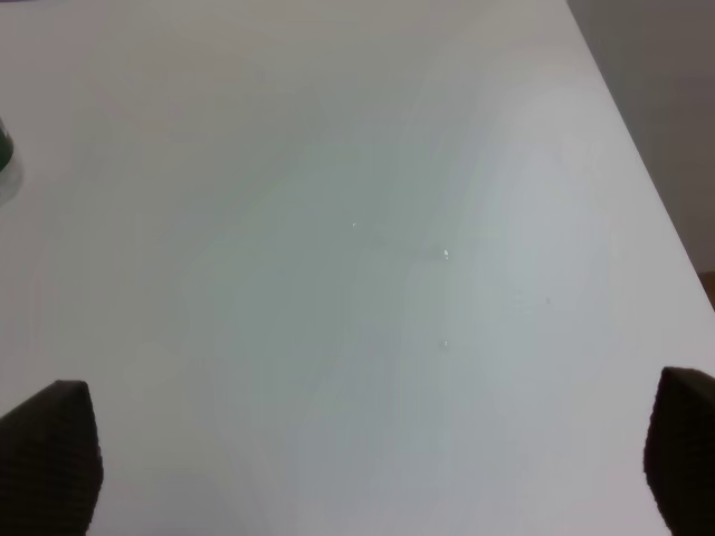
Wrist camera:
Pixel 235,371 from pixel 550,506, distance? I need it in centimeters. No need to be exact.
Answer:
~17 centimeters
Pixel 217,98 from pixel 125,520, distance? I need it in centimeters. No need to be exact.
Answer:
~31 centimeters
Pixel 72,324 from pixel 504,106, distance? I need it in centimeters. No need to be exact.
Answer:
~35 centimeters
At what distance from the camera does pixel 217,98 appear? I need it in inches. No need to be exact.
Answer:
~20 inches
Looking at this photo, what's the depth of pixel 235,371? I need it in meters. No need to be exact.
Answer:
~0.36 meters
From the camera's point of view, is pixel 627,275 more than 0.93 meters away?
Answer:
no
